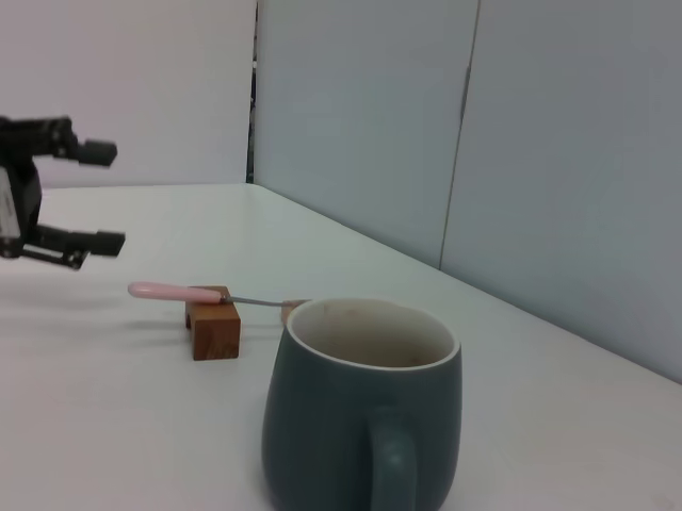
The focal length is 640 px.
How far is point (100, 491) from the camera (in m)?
0.297
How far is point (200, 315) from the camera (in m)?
0.420
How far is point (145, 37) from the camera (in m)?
0.812
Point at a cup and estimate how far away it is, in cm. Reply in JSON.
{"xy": [363, 409], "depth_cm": 25.1}
